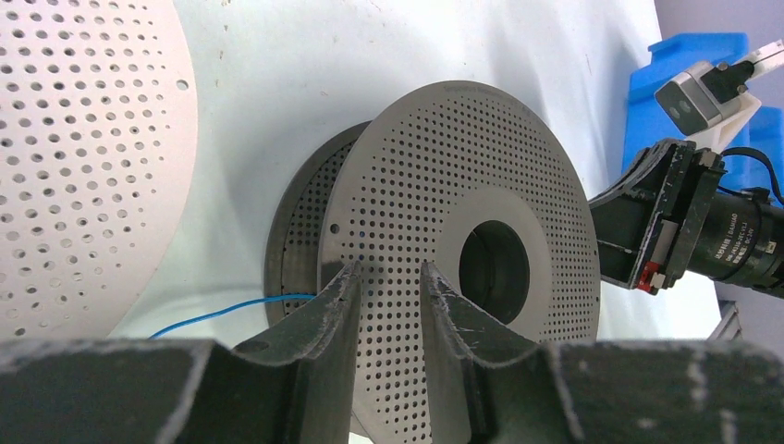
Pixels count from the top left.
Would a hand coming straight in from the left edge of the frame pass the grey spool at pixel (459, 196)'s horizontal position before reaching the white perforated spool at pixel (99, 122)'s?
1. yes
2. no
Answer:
2. no
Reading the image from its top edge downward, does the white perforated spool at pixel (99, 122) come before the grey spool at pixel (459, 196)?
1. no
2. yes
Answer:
2. yes
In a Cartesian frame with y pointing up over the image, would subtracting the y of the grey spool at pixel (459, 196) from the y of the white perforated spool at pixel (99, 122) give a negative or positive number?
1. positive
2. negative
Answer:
1. positive
